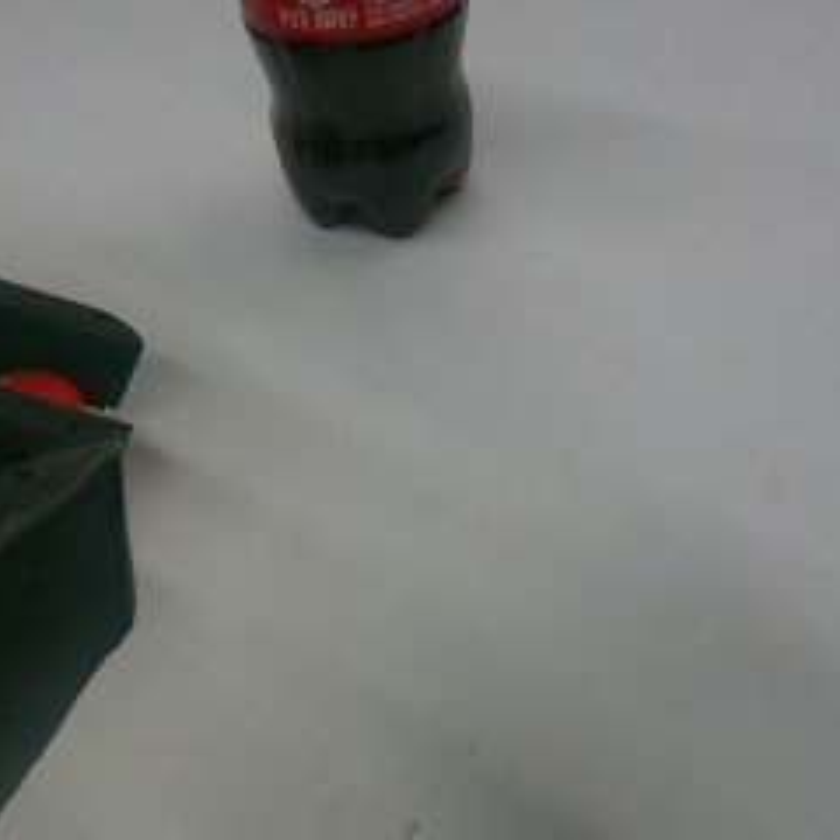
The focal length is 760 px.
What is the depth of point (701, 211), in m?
0.238
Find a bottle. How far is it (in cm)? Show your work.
Position in the image: (369, 113)
Endpoints: (271, 119), (470, 119)
Apparent span = 470 - 271 = 199 px
True span ≈ 5.8 cm
Depth = focal length · true span / apparent span = 760 · 5.8 / 199 = 22.2 cm
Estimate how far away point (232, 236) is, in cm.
25.1
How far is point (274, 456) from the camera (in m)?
0.194
